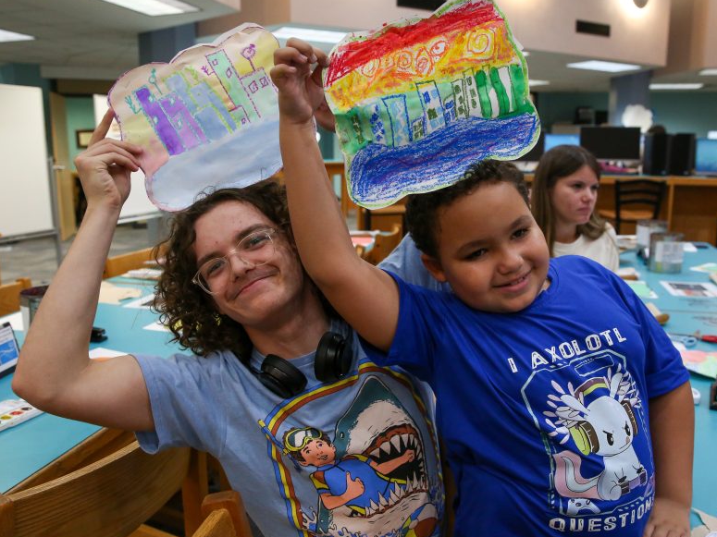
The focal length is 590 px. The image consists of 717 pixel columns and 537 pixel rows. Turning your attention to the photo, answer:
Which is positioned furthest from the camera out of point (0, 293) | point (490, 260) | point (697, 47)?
point (697, 47)

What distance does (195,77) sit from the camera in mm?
1026

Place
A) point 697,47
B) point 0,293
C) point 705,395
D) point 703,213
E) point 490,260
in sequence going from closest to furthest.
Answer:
1. point 490,260
2. point 705,395
3. point 0,293
4. point 703,213
5. point 697,47

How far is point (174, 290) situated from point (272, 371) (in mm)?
301

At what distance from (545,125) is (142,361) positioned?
51.7 feet

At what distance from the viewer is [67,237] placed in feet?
33.3

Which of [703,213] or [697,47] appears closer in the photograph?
[703,213]

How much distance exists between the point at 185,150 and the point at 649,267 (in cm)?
303

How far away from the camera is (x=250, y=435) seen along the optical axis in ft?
3.47

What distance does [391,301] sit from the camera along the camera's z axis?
965 millimetres

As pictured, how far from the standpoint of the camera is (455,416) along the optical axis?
1.00 metres

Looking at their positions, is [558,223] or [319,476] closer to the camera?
[319,476]

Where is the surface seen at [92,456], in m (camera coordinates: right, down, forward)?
(-0.67, 0.47, 1.49)

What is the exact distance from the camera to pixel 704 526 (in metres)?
1.03

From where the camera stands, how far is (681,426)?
1062 millimetres

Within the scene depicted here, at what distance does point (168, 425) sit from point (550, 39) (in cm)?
822

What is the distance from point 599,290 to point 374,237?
296 cm

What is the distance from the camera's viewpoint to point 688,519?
1.00 m

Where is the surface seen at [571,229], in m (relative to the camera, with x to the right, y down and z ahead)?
(0.96, -0.17, 2.62)

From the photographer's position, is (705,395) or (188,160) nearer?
(188,160)

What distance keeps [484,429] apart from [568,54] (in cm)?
836

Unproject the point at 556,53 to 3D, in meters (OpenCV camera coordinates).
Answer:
(2.75, -2.99, 8.11)

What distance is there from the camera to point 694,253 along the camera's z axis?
3845 mm
